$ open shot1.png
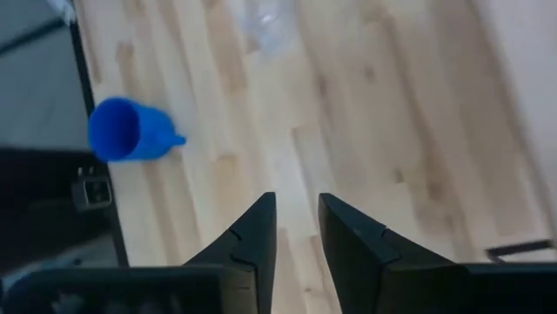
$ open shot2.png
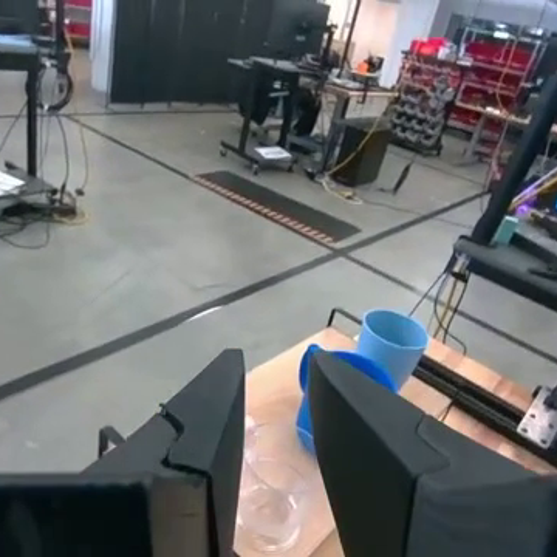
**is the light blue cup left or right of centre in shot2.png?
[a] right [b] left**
a

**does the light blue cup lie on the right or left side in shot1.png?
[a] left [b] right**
a

